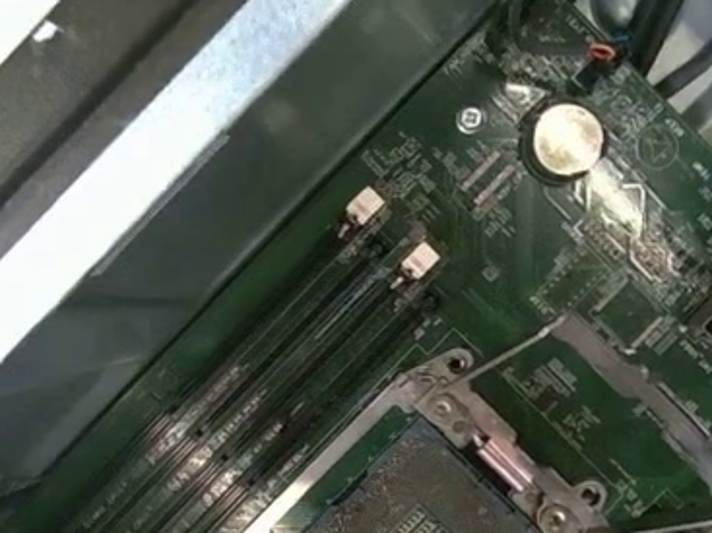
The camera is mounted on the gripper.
(1) Does point x=439, y=340 appear closer to the camera than point x=210, y=76 in this picture? Answer yes or no.
Solution: no
(2) Work out how far point x=214, y=437 is from the camera's viewpoint. (in cm) Just the number.
Solution: 21.9
(3) Checking: how far is point x=439, y=340 from point x=534, y=80 in cm? Just the number.
Solution: 7.9
(4) Compute the depth of point x=534, y=80 in camera coordinates. (in cm) Just the number.
Solution: 22.7
(5) How far does point x=462, y=94 lie from the point of view of this shot in cm? Just the number.
Solution: 22.6
